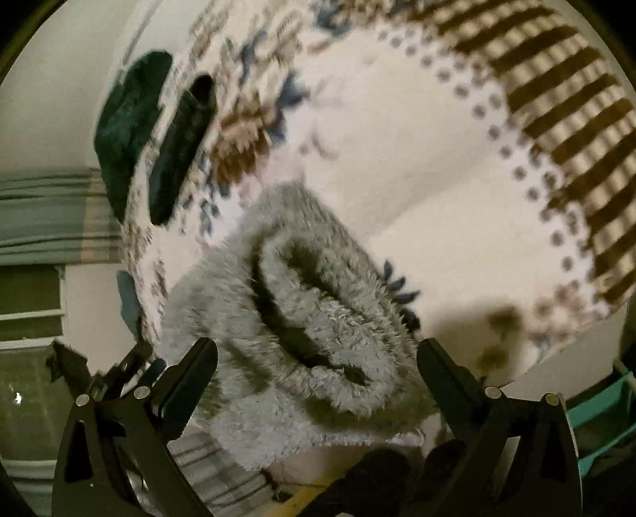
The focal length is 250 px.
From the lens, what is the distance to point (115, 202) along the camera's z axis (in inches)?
47.14

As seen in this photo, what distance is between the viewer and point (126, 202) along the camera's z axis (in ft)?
3.95

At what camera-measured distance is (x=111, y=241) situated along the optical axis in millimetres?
1556

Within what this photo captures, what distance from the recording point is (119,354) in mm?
1358

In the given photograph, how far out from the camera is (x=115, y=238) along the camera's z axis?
1.59m

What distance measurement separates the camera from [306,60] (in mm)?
220

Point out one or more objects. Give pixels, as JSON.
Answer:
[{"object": "towel", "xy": [302, 318]}]

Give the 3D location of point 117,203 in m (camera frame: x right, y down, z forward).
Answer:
(-1.291, -0.444, 1.208)

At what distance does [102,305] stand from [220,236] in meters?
1.89

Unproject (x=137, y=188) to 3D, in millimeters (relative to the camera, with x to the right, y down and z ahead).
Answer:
(-847, -398, 926)

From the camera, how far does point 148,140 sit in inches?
34.38

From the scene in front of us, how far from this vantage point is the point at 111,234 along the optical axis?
1578 mm

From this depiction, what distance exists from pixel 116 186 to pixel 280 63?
147.1 cm
